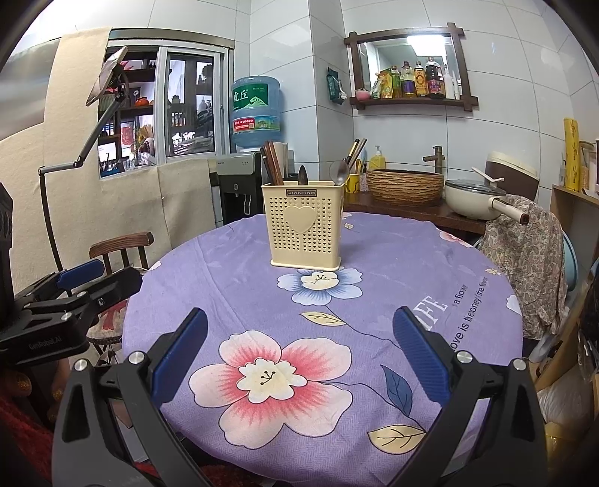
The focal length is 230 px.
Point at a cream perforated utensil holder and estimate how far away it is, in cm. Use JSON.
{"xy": [302, 215], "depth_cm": 39.8}
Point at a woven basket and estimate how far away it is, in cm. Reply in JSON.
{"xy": [410, 188], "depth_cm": 85.3}
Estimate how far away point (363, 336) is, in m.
0.252
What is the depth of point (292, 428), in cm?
14.7
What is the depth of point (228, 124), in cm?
121.6
